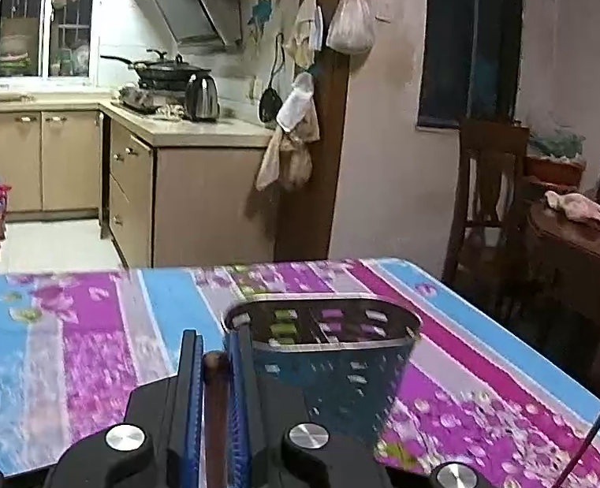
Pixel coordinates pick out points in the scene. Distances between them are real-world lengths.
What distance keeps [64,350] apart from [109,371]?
0.07 meters

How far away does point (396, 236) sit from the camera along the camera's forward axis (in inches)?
77.12

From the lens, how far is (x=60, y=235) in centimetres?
265.6

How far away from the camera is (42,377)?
43.3cm

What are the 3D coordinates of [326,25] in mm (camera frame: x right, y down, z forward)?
(110, -741, 1548)

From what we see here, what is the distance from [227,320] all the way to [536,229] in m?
1.13

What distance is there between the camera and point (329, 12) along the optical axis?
1536 mm

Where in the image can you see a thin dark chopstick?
(599, 421)

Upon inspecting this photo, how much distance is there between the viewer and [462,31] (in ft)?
6.32

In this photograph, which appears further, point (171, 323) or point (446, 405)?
point (171, 323)

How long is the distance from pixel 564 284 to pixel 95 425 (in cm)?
127.3

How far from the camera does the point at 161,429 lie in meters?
0.08

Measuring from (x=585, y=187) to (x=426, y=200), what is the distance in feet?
3.10

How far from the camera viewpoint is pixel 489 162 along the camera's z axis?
2.06 metres

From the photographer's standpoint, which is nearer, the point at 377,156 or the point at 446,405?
the point at 446,405

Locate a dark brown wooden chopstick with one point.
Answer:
(219, 473)

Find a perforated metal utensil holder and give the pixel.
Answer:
(333, 356)

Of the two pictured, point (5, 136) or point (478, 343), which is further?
point (5, 136)

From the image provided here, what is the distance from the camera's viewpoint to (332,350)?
12.82 inches

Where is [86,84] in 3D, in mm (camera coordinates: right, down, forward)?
(-1520, -1156, 3131)
